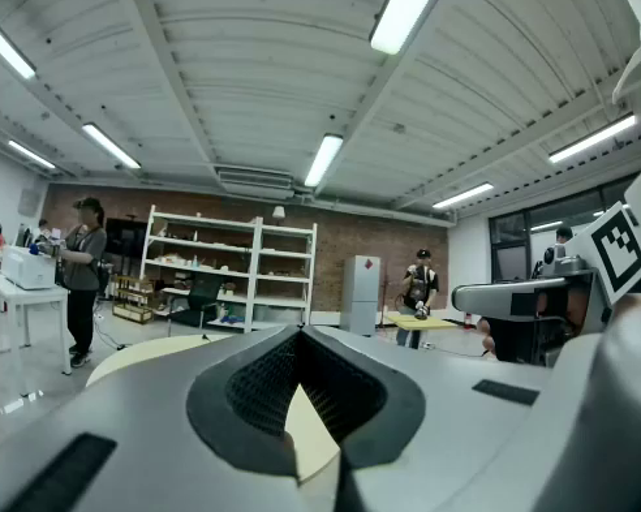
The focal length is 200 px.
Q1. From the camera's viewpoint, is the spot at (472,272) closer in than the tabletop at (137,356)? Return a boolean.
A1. False

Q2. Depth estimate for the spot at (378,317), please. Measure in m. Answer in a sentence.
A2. The estimated depth of the spot at (378,317) from the camera is 4.145 m.

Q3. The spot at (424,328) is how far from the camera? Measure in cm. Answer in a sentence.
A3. From the lens, the spot at (424,328) is about 175.0 cm away.

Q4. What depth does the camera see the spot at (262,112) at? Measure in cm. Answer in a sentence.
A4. The distance from the camera to the spot at (262,112) is 174.3 cm.

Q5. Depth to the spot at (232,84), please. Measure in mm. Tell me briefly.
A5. The depth of the spot at (232,84) is 1309 mm.

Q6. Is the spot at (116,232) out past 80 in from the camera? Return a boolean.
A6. True

